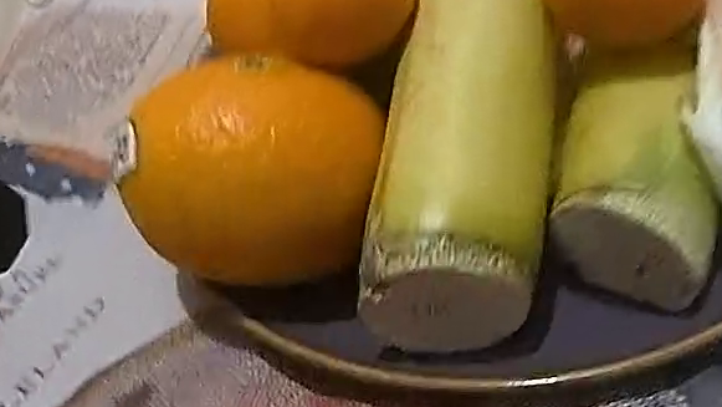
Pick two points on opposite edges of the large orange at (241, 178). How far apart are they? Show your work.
Real size ≈ 4.8 cm
Opposite edges: (217, 282), (270, 58)
Apparent size = √((270 - 217)² + (282 - 58)²) = 230 px
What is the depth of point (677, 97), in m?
0.148
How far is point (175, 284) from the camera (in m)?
0.193
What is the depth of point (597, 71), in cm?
16.4
